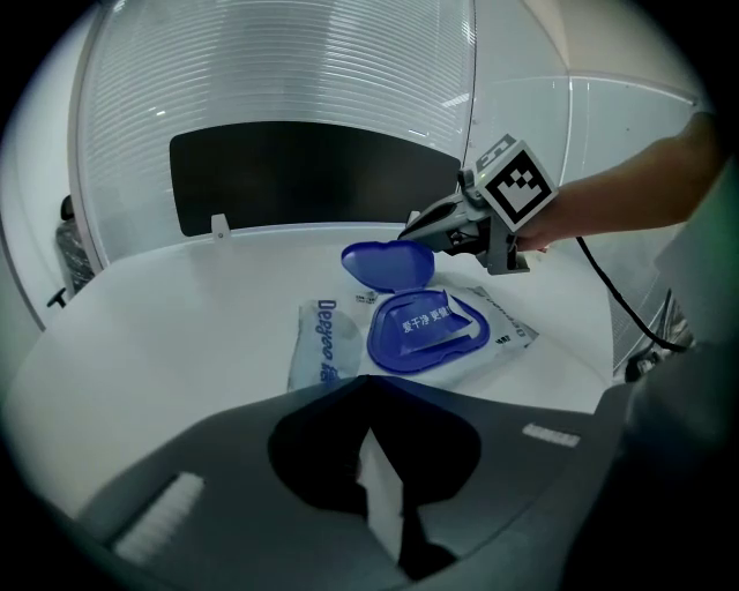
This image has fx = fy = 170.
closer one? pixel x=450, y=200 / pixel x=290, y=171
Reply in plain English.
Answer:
That would be pixel x=450, y=200.
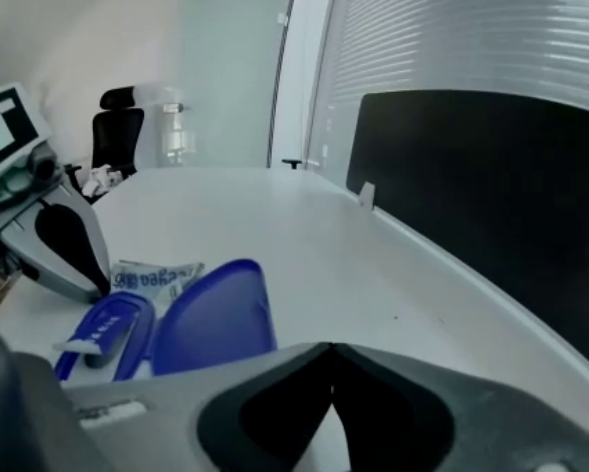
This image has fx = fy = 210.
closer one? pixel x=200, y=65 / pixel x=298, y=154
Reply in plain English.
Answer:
That would be pixel x=200, y=65.
